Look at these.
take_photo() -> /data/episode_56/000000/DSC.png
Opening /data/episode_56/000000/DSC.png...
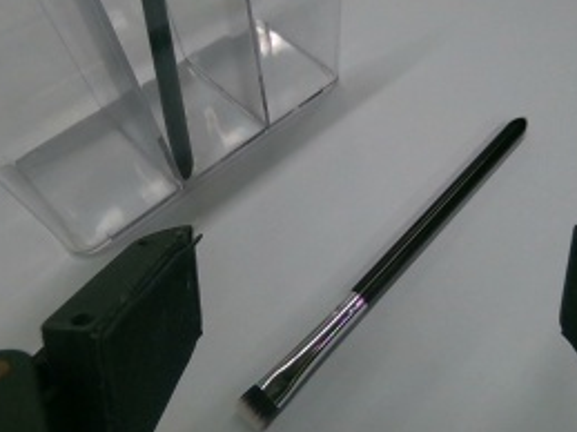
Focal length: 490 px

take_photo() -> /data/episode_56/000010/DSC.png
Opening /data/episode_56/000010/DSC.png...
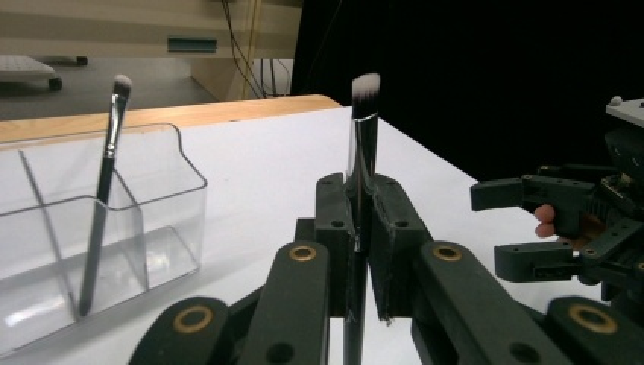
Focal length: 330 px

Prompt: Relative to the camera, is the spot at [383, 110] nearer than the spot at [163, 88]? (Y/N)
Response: Y

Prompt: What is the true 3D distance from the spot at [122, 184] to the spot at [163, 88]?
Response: 73.0 in

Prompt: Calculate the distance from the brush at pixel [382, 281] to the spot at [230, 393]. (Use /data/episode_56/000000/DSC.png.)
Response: 2.3 in

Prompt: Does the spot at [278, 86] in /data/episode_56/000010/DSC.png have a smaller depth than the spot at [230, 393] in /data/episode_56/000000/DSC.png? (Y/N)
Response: N

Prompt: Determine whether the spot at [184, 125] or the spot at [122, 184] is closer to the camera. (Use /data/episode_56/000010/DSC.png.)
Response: The spot at [122, 184]

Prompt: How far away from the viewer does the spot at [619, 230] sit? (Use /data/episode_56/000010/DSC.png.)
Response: 7.5 in

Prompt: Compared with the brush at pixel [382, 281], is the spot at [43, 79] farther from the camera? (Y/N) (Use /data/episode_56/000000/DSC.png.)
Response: N

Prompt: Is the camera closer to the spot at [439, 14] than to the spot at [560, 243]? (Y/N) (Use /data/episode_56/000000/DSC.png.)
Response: N

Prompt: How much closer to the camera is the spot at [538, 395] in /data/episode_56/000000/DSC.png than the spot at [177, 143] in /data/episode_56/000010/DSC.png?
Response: 3.9 in

